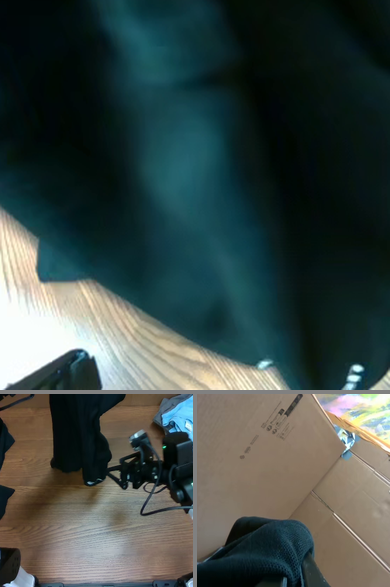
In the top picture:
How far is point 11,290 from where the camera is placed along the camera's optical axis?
73.2 centimetres

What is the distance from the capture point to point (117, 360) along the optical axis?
1.692 feet

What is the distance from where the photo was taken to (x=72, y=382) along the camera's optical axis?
8.8 centimetres

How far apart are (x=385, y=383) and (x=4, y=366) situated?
1.669 ft

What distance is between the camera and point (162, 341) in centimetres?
48.9

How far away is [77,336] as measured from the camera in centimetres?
58.3

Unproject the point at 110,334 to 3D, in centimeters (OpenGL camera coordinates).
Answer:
(-9.4, -16.1, -54.6)

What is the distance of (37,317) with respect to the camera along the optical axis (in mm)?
656

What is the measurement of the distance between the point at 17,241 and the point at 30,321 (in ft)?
0.617

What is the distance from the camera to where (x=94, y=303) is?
594 millimetres

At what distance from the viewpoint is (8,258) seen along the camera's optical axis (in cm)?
79.2

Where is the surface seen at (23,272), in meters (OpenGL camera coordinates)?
(-0.255, -0.118, -0.742)

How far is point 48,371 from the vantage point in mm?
84

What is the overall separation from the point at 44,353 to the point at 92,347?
0.087m

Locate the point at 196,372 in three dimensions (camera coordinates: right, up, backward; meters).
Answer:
(0.003, -0.171, -0.442)
